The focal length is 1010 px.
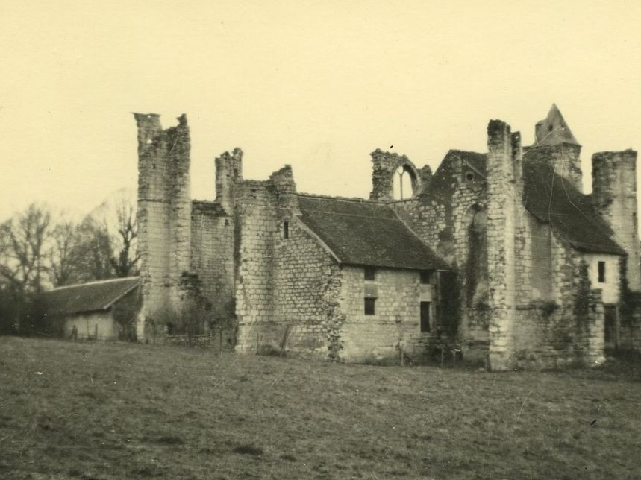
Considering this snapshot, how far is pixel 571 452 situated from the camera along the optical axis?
22404 millimetres

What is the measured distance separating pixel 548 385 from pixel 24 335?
58.6 feet

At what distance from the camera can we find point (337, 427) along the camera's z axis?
72.8 feet

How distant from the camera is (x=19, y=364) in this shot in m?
24.3

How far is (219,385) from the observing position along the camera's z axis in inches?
1005

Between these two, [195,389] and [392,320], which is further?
[392,320]

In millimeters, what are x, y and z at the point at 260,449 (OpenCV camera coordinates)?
(-1142, 4005, 19343)

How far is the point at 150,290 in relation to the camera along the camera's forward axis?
42.7m

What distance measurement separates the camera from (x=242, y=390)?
25.2 metres

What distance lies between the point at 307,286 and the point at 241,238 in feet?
10.5

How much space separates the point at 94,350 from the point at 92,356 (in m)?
2.35

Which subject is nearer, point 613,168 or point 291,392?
point 291,392

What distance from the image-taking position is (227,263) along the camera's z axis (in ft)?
150

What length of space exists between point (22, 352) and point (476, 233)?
19.1 m

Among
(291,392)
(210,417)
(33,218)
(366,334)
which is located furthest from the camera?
(33,218)

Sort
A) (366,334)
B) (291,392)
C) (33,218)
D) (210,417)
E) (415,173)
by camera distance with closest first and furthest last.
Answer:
(210,417), (291,392), (366,334), (415,173), (33,218)

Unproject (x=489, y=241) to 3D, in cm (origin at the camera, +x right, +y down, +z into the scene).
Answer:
(616, 4, 3682)

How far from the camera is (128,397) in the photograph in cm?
2200

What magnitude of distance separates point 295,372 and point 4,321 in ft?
33.4

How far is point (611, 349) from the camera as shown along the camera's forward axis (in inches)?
1595

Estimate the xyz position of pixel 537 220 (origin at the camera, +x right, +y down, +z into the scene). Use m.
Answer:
(8.25, -0.72, 38.26)

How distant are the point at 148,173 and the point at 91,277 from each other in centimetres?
2643

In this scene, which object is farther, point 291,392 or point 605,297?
point 605,297
